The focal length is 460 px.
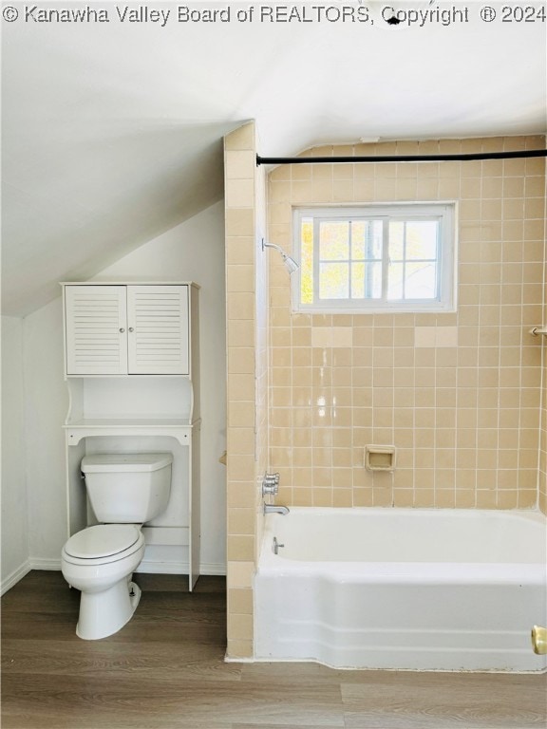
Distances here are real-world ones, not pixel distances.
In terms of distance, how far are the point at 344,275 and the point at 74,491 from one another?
1946mm

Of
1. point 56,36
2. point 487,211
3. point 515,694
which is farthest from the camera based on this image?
point 487,211

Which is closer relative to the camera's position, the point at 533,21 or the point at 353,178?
the point at 533,21

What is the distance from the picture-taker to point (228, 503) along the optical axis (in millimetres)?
1994

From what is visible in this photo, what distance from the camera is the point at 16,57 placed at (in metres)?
1.10

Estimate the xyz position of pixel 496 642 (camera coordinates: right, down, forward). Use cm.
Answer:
(93, 116, 193)

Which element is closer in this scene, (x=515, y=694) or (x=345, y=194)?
(x=515, y=694)

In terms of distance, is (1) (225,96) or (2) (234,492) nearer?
(1) (225,96)

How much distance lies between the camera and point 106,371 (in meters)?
2.50

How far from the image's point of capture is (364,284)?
2.61 meters

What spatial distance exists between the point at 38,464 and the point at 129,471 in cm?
68

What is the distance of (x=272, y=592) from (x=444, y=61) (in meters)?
2.21

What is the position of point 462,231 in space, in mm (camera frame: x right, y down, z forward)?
(1017, -716, 2486)

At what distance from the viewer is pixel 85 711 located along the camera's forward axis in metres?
1.74

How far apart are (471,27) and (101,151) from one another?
4.20 ft

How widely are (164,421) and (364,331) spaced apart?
4.00ft

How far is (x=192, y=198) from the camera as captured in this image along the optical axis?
2.38m

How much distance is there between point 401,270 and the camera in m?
2.59

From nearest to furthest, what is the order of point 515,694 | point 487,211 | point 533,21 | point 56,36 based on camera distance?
point 56,36
point 533,21
point 515,694
point 487,211

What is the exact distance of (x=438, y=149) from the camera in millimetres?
2479

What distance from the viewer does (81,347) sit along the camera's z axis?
2.49 meters

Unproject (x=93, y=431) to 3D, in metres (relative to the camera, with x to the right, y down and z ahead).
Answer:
(-0.98, 0.37, 2.53)

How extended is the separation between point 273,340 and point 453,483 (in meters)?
1.27
